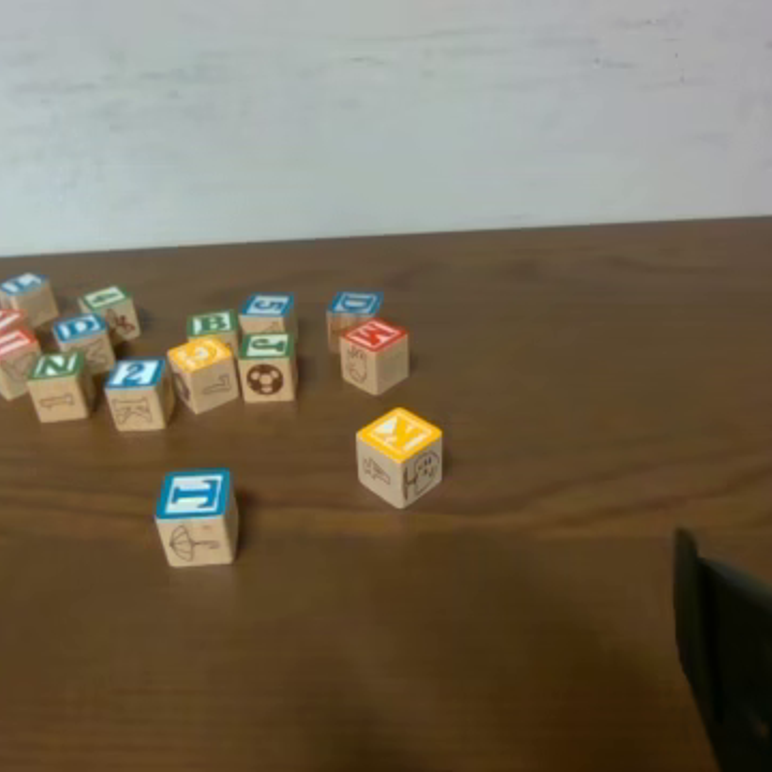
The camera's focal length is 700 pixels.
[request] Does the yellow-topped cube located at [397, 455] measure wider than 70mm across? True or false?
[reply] False.
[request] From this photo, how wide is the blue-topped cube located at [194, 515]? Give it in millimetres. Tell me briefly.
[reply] Somewhere near 35mm.
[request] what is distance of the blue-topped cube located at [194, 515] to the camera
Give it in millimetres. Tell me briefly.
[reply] Close to 297mm.
